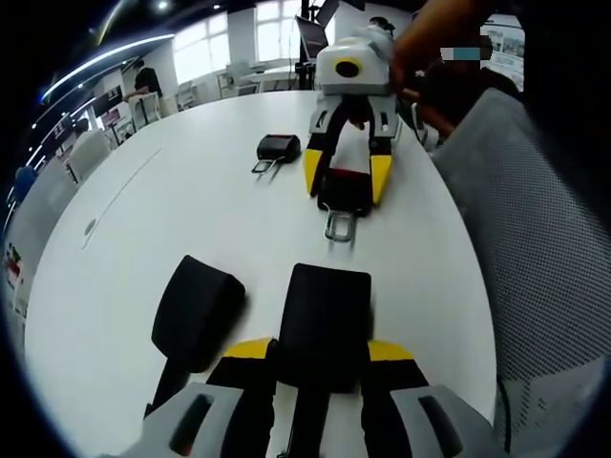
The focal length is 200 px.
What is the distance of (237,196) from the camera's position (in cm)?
21.0

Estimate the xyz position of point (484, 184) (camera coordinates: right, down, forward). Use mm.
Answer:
(206, -73, 174)

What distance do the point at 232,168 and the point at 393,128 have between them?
0.682 ft

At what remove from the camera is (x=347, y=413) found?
0.304ft

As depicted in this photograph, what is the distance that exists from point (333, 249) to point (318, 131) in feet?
0.434

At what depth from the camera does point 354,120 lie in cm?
24.0

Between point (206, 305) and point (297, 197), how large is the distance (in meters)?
0.138

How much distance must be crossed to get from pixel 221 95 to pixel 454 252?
4.910m

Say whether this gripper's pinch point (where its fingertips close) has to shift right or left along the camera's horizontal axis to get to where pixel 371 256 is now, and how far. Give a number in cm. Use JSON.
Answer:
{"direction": "right", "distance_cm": 4.3}

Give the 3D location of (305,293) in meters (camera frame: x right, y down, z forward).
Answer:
(-0.006, 0.029, 0.117)

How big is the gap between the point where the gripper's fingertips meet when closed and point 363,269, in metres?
0.065

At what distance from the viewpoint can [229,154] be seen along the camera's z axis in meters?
0.274

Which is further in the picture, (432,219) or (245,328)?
(432,219)

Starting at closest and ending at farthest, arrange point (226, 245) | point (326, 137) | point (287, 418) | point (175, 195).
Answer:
point (287, 418), point (226, 245), point (326, 137), point (175, 195)

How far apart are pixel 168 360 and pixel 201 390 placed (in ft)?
0.258

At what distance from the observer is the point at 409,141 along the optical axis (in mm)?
304

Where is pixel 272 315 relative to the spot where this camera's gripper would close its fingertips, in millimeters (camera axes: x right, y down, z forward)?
(-33, -9, 18)

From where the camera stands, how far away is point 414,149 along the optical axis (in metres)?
0.285

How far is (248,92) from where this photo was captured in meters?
1.727

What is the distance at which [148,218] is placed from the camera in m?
0.196

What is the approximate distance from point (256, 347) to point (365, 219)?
144 mm

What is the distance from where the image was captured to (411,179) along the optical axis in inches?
9.01

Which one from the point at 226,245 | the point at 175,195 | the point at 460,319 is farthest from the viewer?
the point at 175,195

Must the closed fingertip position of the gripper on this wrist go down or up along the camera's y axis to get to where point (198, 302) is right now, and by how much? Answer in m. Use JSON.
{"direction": "up", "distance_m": 0.022}

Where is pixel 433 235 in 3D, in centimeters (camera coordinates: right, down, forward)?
(11.7, -0.9, 17.5)

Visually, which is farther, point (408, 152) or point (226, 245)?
point (408, 152)

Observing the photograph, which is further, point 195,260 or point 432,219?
point 432,219
